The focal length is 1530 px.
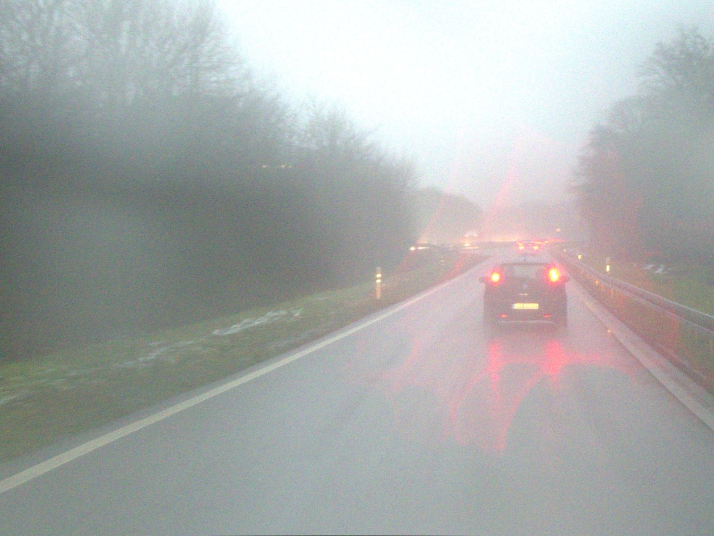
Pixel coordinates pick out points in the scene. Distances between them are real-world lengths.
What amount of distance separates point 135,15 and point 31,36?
180 inches

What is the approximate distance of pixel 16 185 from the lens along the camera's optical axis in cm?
3093

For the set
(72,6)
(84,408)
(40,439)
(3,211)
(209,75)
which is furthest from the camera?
(209,75)

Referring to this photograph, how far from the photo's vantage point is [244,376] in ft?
64.9

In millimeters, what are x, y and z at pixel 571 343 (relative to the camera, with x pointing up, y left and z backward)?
(-1444, -4133, -29478)

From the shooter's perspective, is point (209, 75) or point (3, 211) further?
point (209, 75)

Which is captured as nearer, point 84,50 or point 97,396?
point 97,396

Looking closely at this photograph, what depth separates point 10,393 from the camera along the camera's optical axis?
1774 centimetres

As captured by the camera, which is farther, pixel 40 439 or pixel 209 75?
pixel 209 75

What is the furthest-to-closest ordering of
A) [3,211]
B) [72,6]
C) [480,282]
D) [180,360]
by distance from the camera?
[72,6] → [3,211] → [480,282] → [180,360]

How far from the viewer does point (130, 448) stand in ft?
40.7

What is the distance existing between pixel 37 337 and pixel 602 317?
1108 cm

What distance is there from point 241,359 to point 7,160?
9.57 metres

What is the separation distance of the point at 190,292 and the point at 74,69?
36.6ft

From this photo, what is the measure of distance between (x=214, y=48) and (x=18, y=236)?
15302mm

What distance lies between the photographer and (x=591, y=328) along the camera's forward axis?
2941cm

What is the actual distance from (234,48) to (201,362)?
23.8 m

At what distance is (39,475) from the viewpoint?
1080 centimetres

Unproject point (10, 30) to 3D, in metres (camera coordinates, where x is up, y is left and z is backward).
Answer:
(4.40, 6.46, -28.43)

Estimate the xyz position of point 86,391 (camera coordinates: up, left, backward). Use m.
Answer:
(-1.43, 3.16, -17.79)

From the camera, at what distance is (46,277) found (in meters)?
35.5

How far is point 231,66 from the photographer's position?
45.4m

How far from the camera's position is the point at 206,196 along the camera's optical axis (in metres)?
45.2
